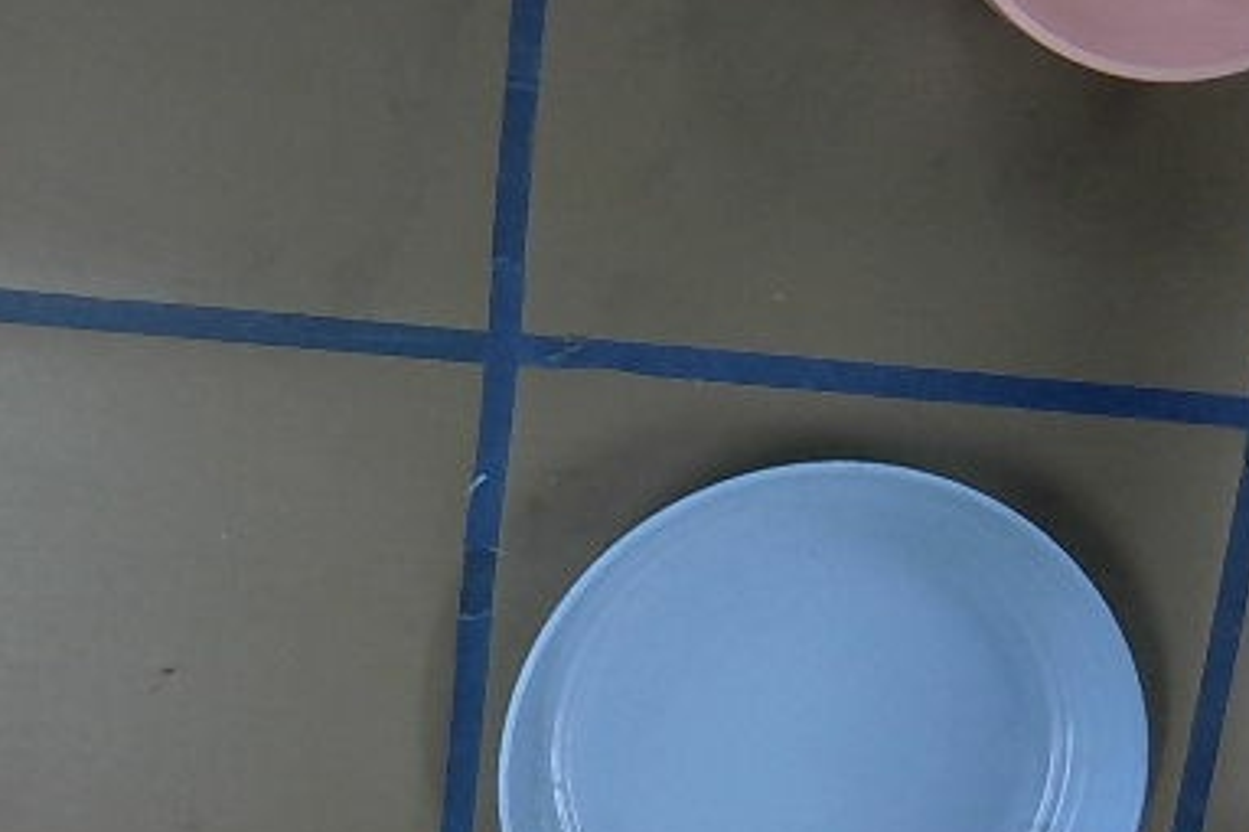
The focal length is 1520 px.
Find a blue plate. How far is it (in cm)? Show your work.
Pixel: (826, 739)
Endpoints: (500, 770), (1146, 770)
Apparent size = 1146 − 500 = 646 px
Actual size ≈ 20.1 cm
Depth = focal length × actual size ÷ apparent size = 1520 × 20.1 ÷ 646 = 47.3 cm
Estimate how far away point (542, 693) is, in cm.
46.9
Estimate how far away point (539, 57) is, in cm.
44.2
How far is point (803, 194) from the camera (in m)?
0.454
